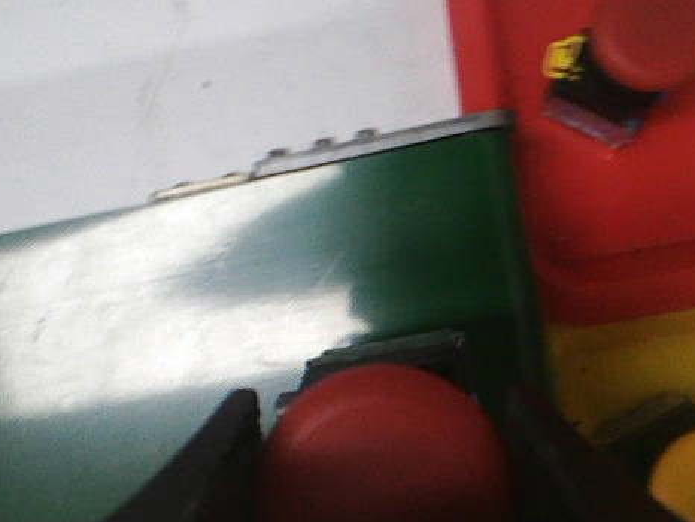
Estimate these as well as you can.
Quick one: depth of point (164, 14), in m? The distance between the lens and point (164, 14) is 0.298 metres.
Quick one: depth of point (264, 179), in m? The distance between the lens and point (264, 179) is 0.218 metres.
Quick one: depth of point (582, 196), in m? The distance between the lens and point (582, 196) is 0.268 metres.
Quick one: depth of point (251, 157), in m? The distance between the lens and point (251, 157) is 0.290 metres.
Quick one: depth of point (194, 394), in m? The distance between the lens and point (194, 394) is 0.217 metres.
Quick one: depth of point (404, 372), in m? The distance between the lens and point (404, 372) is 0.102 metres.
